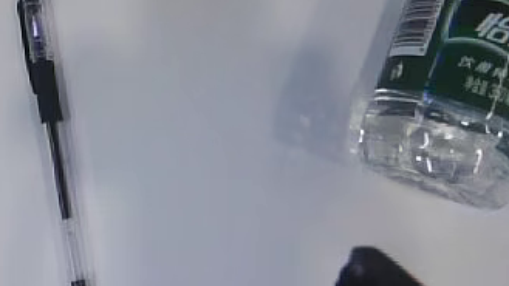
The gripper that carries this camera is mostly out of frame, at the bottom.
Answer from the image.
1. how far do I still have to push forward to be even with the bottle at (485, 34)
~15.3 cm
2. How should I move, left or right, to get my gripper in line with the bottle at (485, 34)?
Right
